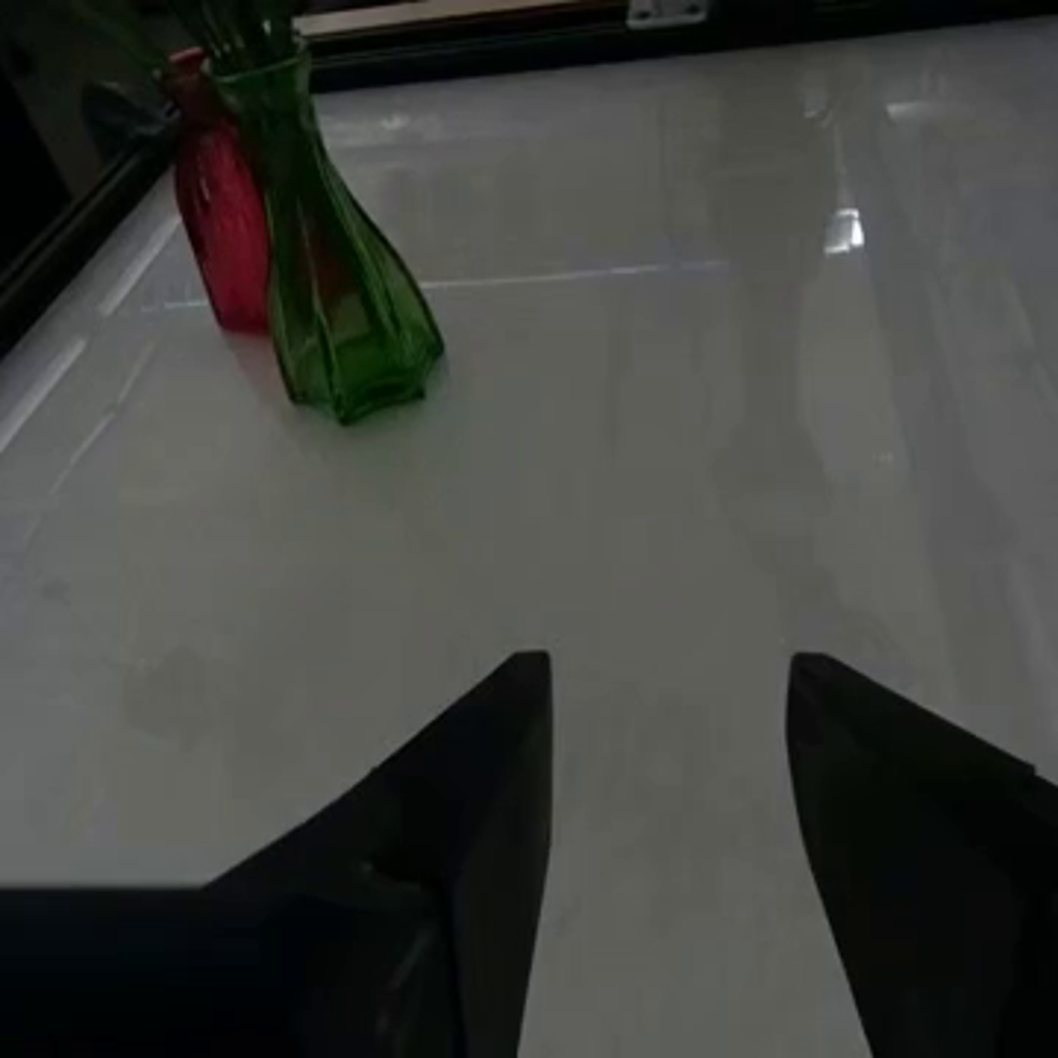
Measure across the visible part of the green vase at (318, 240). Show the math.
Actual size ≈ 12.4 cm
Opposite edges: (255, 70), (381, 409)
Size in pixels = √((381 − 255)² + (409 − 70)²) = 362 px
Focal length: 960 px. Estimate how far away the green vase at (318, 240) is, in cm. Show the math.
Distance from the camera = focal length × actual size ÷ size in pixels = 960 × 12.4 ÷ 362 = 32.9 cm
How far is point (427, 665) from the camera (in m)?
0.284
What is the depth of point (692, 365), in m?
0.370
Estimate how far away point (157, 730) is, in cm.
28.0
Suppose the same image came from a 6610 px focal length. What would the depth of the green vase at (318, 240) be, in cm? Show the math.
Distance from the camera = focal length × actual size ÷ size in pixels = 6610 × 12.4 ÷ 362 = 226.4 cm
